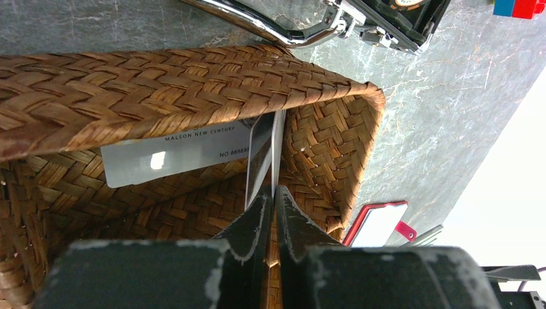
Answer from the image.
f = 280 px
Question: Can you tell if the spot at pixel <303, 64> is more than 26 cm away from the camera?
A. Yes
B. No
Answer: B. No

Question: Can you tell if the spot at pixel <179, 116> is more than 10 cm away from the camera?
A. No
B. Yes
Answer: A. No

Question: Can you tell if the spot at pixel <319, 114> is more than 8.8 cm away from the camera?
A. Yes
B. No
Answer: A. Yes

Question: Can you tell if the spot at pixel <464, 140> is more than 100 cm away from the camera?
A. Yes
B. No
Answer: B. No

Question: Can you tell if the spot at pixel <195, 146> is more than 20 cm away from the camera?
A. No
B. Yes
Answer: A. No

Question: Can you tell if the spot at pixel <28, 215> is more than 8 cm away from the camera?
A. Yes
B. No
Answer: A. Yes

